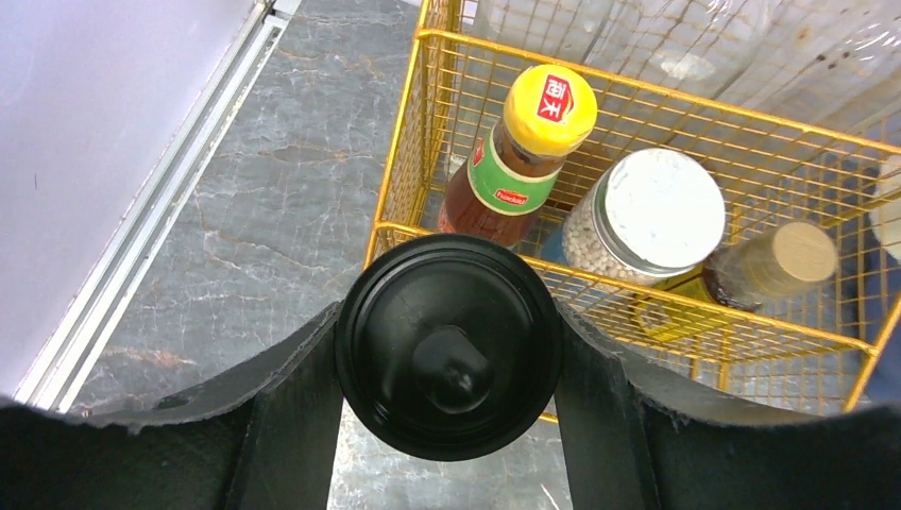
- If the small bottle at 502,183 tows the jar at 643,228 behind it, which way is the pair heading in the image, right or left?
- Left.
- To switch this shot from landscape to portrait, suppose you rotate it a quarter turn to the left, counterclockwise. Would the small bottle at 502,183 then sit below or above the jar?
- Below.
